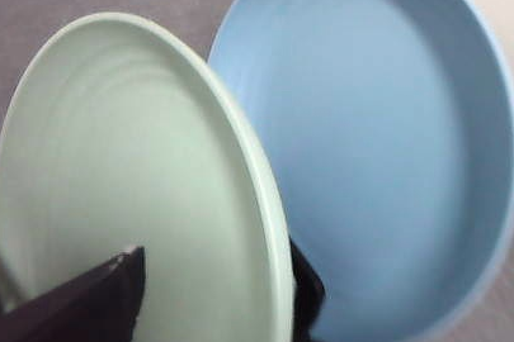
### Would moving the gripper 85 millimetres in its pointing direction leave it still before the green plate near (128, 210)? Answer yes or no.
yes

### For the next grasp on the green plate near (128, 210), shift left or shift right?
Left, that's it.

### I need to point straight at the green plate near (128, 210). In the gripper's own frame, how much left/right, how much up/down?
It's 94 millimetres to the left and 43 millimetres down.

